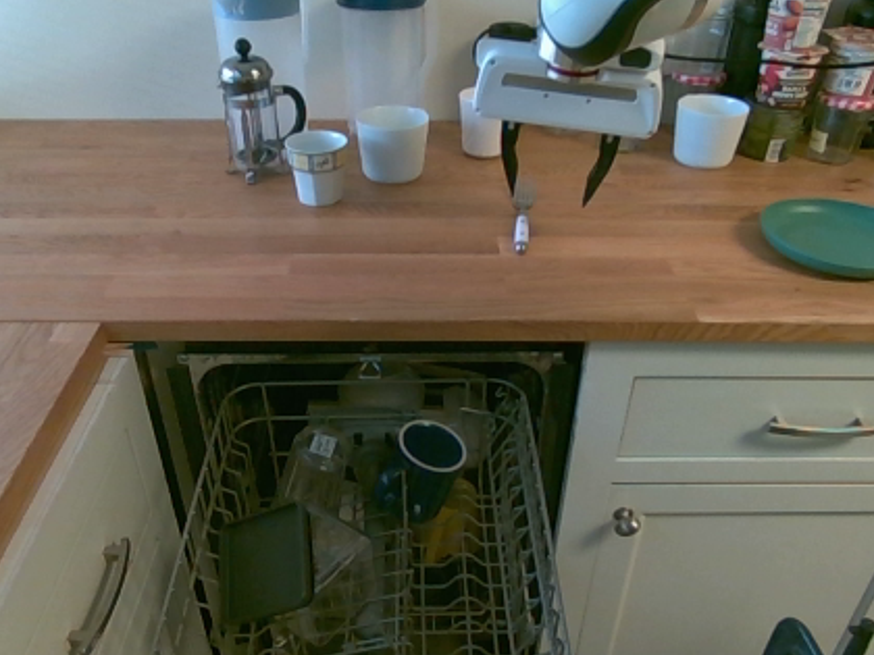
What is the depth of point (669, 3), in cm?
68.2
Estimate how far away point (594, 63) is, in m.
0.700
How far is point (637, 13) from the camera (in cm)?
64.6
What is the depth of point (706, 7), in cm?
71.6
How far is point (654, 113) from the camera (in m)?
0.857
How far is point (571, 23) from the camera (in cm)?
67.5
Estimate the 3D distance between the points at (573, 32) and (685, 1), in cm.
10.4
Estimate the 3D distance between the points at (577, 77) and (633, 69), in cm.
5.5
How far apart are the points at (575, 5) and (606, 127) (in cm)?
23.4
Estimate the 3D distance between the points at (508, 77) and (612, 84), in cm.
10.7
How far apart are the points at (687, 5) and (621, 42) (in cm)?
7.8
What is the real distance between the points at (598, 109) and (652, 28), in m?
0.180
